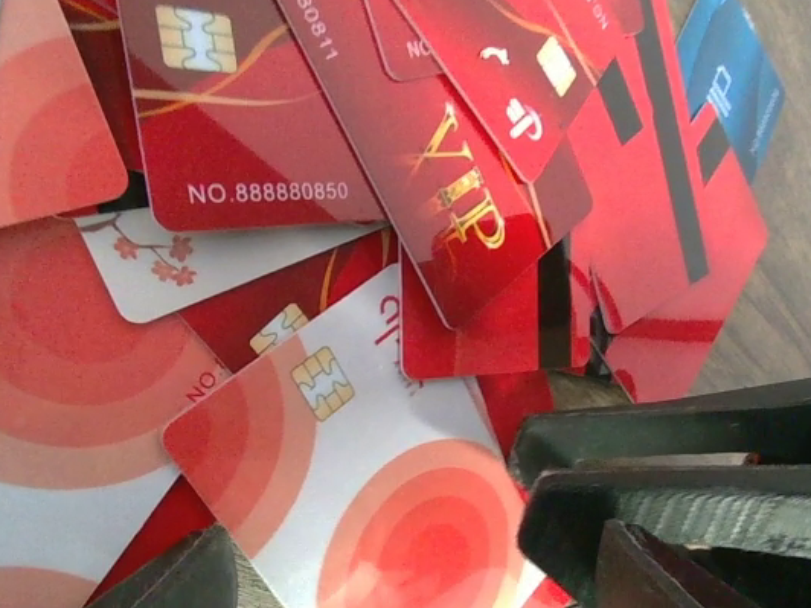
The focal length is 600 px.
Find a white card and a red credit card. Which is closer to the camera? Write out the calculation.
White card: at (157, 272), depth: about 9.0 cm
Red credit card: at (462, 218), depth: about 11.7 cm
Compare the depths: 9.0 < 11.7
Closer to the camera: white card
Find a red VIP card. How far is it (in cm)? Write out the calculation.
Pixel: (246, 150)
Opposite edges: (139, 116), (317, 87)
Span in the image = sqrt((317 - 139)^2 + (116 - 87)^2) = 180 px
Actual span: about 2.9 cm
Distance = focal length * actual span / span in the image = 600 * 2.9 / 180 = 9.7 cm
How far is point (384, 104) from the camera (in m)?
0.106
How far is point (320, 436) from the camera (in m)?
0.107
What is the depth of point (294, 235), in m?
0.102
